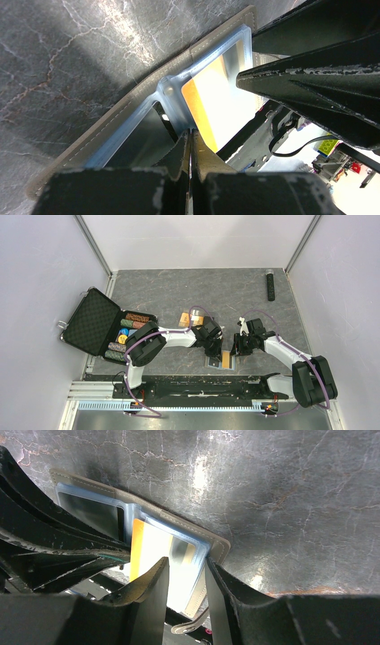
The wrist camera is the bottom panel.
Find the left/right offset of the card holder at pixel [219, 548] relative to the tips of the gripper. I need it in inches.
right by 0.9 in

